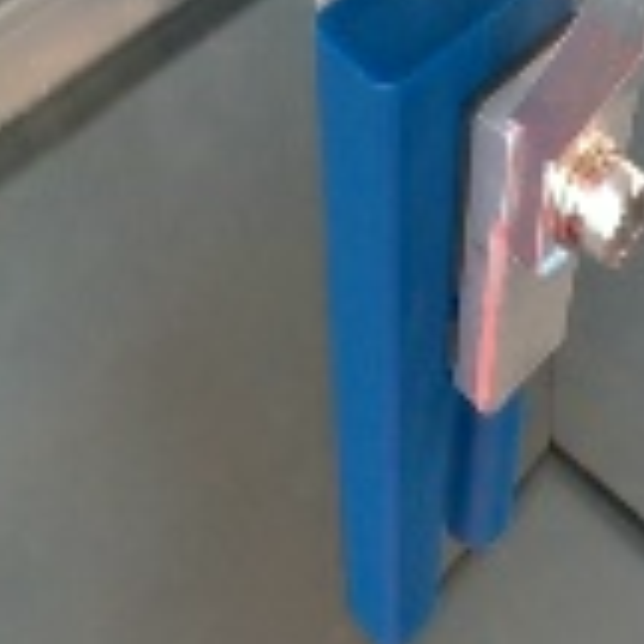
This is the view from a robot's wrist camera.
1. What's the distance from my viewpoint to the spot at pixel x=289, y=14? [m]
0.417
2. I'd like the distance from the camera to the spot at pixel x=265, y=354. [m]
0.398
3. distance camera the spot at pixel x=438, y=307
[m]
0.136
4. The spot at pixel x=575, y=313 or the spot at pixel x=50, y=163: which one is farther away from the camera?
spot at pixel x=575, y=313
